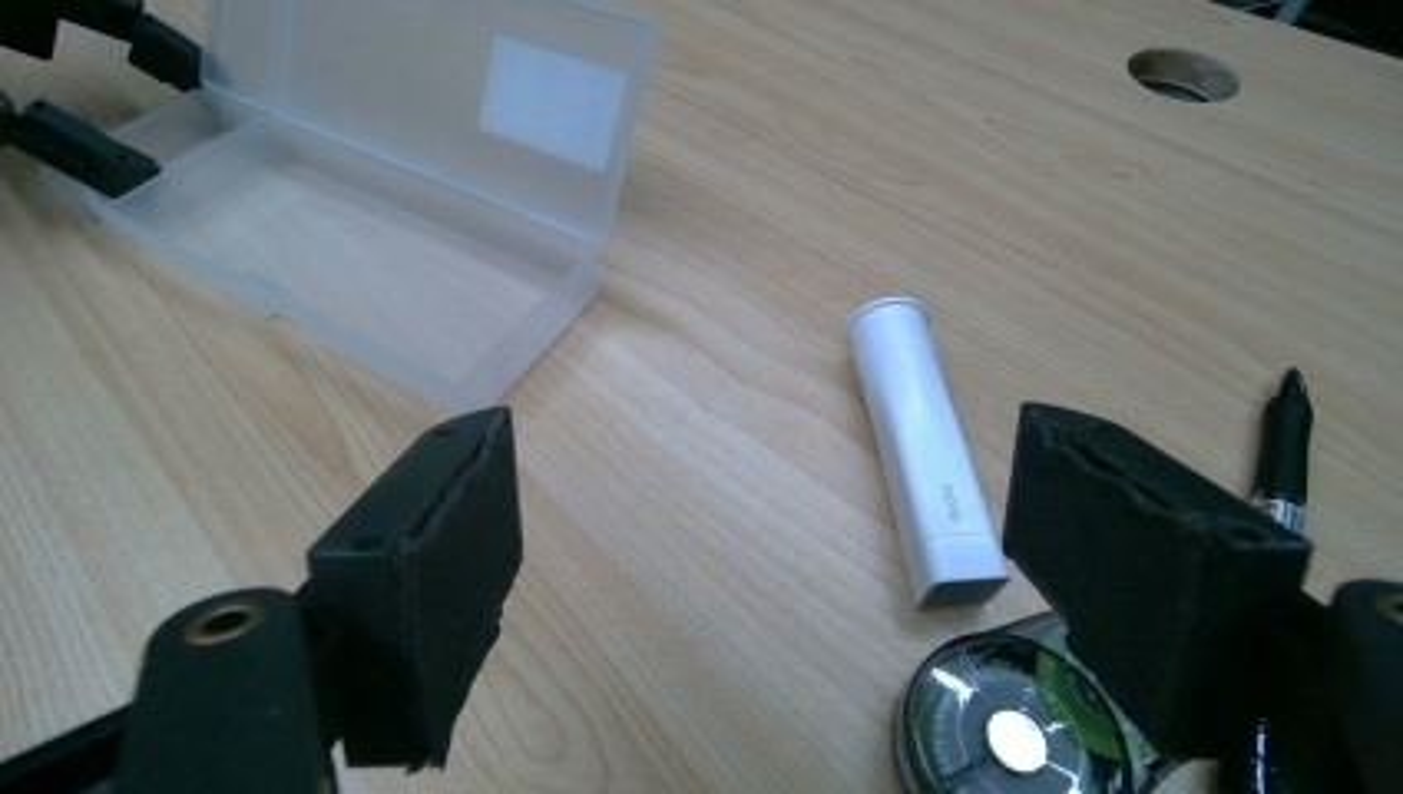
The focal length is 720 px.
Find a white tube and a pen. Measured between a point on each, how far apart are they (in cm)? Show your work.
White tube: pixel (924, 464), depth ≈ 18.9 cm
Pen: pixel (1282, 448), depth ≈ 20.5 cm
Gap across the image ≈ 10.9 cm
Depth gap = 20.5 − 18.9 = 1.6 cm
Straight-line distance = √(gap across the image² + depth gap²) = √(10.9² + 1.6²) = 11.0 cm
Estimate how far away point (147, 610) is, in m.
0.19
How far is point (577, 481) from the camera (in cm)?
21.0
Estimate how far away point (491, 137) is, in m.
0.26
